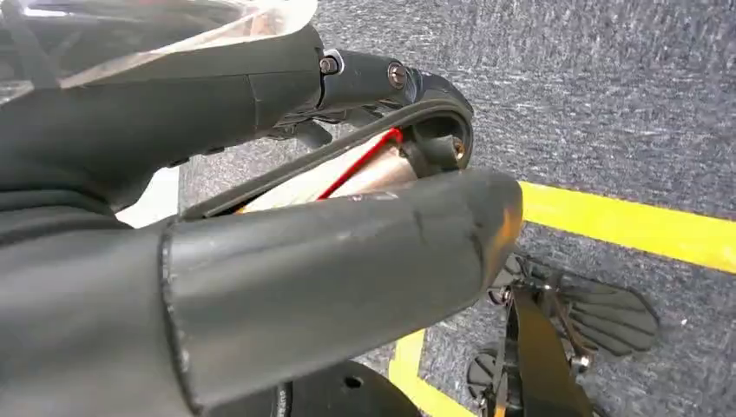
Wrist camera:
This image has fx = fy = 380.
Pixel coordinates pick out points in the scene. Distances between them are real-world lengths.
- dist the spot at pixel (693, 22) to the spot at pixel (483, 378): 58.2 centimetres
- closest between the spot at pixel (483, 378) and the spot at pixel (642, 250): The spot at pixel (642, 250)
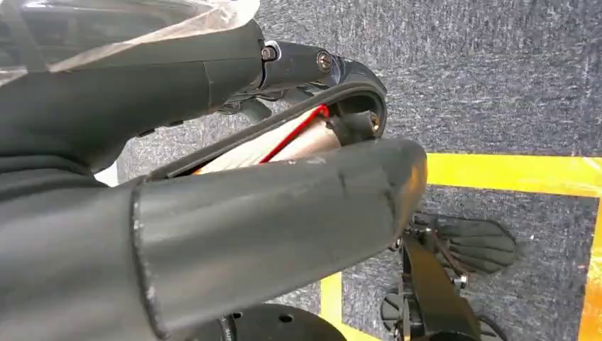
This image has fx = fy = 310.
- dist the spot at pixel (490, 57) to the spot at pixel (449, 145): 15.7 centimetres
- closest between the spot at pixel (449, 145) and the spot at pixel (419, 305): The spot at pixel (419, 305)
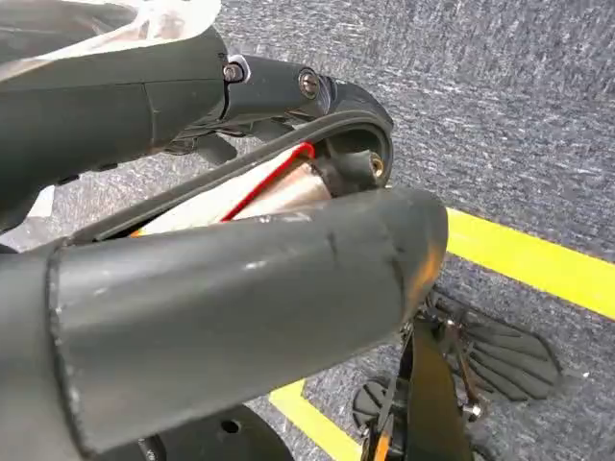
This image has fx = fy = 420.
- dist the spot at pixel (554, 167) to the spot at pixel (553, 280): 13.6 centimetres
